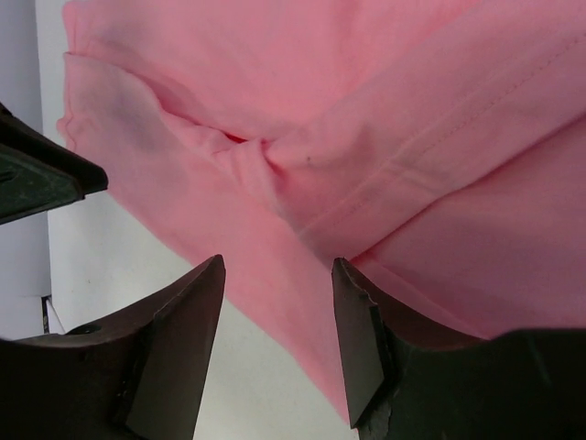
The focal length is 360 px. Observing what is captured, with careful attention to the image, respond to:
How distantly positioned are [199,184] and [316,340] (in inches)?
5.43

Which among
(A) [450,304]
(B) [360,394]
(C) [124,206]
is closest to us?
(B) [360,394]

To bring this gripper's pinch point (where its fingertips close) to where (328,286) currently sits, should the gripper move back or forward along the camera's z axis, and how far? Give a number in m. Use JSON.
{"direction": "forward", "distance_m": 0.031}

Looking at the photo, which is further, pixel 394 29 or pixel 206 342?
pixel 394 29

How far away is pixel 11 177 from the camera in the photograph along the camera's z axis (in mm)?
196

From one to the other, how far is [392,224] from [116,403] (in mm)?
116

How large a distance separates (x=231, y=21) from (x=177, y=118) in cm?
7.4

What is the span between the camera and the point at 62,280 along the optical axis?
2.174 ft

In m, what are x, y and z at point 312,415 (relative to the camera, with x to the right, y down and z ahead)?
(0.011, 0.110, 0.206)

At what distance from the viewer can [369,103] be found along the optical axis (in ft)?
0.448

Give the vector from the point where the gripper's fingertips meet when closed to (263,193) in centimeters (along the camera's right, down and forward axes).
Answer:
(-0.9, -3.2, 3.1)

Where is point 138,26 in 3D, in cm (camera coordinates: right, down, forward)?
(-13.2, -17.0, 30.3)

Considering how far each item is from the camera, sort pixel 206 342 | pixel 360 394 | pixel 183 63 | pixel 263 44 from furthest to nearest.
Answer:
pixel 183 63 > pixel 263 44 > pixel 206 342 > pixel 360 394

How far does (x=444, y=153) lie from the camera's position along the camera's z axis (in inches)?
4.89

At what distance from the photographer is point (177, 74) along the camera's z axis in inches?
10.50

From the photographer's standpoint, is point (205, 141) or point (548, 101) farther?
point (205, 141)

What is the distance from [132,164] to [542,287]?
33.7cm

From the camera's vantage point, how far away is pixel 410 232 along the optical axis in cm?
14.7

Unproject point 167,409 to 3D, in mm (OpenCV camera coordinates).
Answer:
(-29, 43, 83)

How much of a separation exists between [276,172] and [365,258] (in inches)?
2.34

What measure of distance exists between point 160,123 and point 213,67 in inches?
3.22

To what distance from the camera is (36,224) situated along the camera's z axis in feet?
2.346

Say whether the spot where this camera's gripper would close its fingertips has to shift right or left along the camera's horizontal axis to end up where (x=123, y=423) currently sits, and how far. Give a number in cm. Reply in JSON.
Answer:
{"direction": "left", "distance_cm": 2.6}

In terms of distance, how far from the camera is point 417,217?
144 millimetres

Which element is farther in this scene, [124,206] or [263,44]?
[124,206]

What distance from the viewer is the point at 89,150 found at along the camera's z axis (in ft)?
1.414

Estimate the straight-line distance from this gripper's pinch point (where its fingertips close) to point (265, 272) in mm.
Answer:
68
